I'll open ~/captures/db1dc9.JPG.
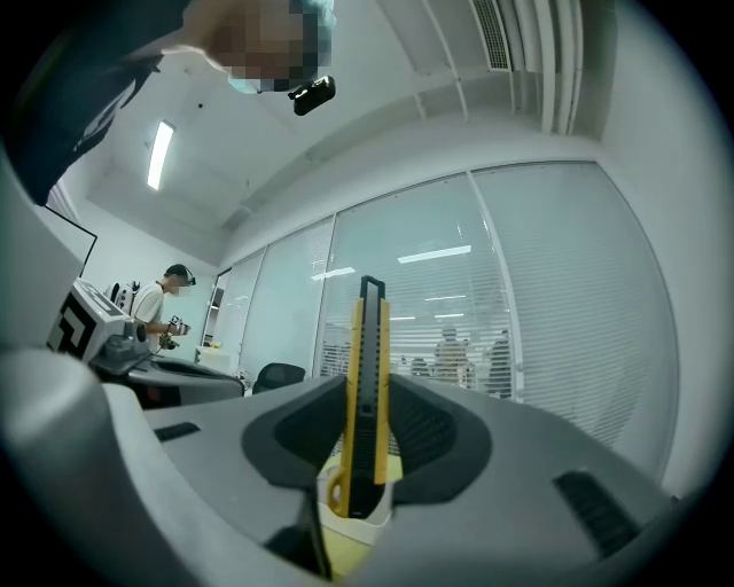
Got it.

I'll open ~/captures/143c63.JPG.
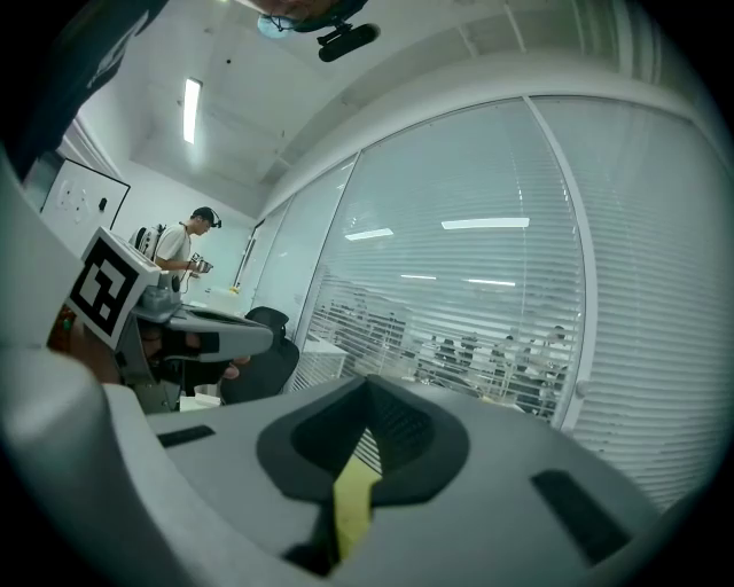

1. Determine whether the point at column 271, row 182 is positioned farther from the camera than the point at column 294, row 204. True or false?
True.
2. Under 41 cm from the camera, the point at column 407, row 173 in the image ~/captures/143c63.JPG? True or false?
False.
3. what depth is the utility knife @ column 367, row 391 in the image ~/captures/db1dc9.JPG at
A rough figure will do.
10 cm from the camera.
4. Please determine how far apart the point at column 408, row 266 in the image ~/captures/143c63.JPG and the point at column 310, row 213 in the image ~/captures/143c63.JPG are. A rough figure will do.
About 101 cm.
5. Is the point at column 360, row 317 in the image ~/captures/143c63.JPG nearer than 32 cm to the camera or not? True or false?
False.
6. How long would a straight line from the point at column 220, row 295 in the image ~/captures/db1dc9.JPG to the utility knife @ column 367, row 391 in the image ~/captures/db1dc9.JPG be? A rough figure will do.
I get 357 cm.
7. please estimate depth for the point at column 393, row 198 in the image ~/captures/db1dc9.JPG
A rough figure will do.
Around 113 cm.
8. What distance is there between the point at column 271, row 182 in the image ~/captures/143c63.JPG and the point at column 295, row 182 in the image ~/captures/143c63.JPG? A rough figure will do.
Roughly 186 cm in a straight line.
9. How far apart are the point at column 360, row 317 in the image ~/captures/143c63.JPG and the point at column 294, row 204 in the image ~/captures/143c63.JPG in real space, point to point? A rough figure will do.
Roughly 156 cm in a straight line.
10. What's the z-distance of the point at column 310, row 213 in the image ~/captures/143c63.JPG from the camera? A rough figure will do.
It's 122 cm away.
